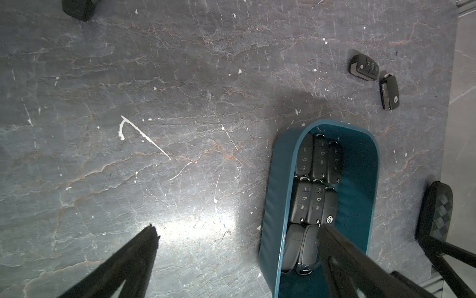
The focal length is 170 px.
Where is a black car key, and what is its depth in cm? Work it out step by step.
Position in the image: (389, 87)
Edges: (380, 93), (398, 90)
Apparent span = √((398 − 380)² + (93 − 90)²) = 18 px
Real span ≈ 3.7 cm
Depth = focal length × real span / apparent span = 170 × 3.7 / 18 = 34.9 cm
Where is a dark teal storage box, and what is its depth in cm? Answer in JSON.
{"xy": [356, 189], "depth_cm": 27.5}
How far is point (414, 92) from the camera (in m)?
0.393
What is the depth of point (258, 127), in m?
0.248
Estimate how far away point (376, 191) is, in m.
0.252
